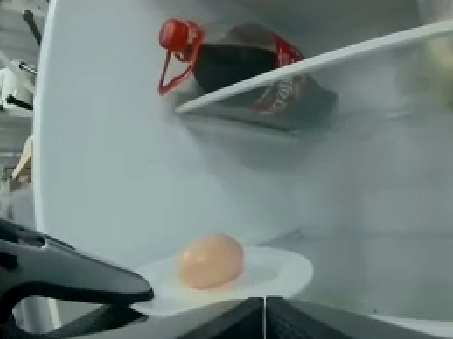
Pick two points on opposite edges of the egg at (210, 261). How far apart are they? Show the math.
Real span: about 4.9 cm
Endpoints: (179, 269), (242, 253)
Span in the image = sqrt((242 - 179)^2 + (269 - 253)^2) = 65 px
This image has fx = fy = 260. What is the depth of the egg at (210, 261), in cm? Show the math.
Distance from the camera = focal length * real span / span in the image = 260 * 4.9 / 65 = 19.6 cm
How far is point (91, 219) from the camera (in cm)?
21.5
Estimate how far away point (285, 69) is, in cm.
21.0
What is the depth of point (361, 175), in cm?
44.9
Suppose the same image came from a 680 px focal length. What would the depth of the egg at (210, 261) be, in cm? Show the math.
Distance from the camera = focal length * real span / span in the image = 680 * 4.9 / 65 = 51.3 cm
